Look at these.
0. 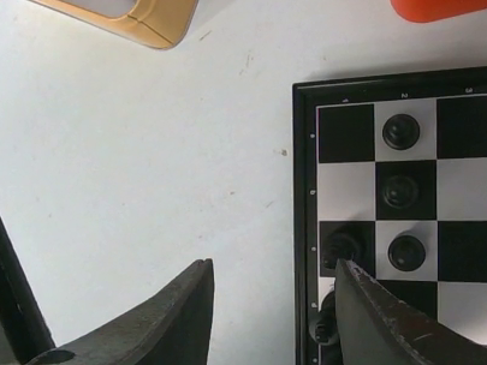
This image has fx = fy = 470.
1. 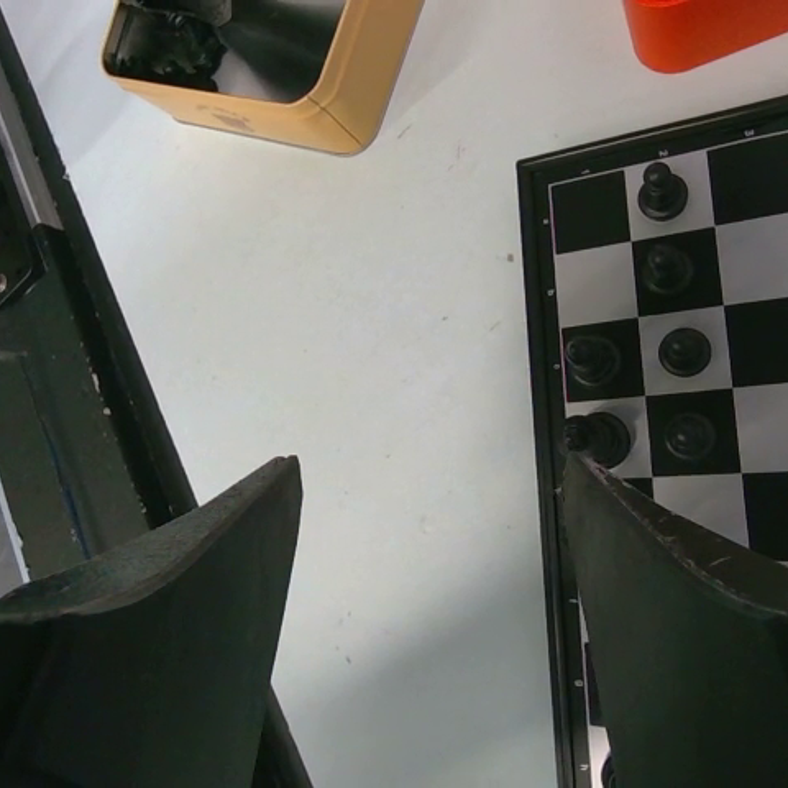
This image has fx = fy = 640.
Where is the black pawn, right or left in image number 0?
right
